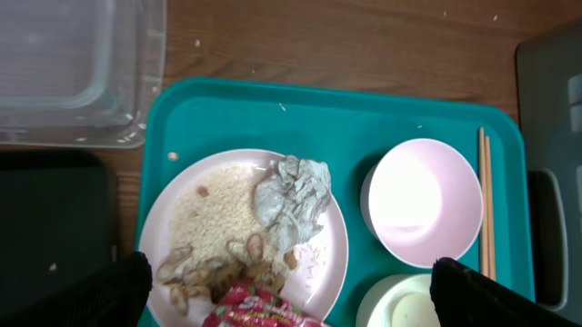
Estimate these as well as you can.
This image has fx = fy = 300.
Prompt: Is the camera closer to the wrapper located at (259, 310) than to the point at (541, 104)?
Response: yes

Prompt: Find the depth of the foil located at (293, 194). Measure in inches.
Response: I'd say 9.5 inches.

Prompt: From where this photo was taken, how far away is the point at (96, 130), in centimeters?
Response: Roughly 26.8 centimeters from the viewpoint.

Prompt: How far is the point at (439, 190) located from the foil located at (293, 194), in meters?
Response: Roughly 0.175 meters in a straight line.

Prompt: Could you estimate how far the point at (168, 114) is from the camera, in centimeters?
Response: Close to 28.4 centimeters.

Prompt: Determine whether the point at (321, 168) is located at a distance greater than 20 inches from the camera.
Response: no

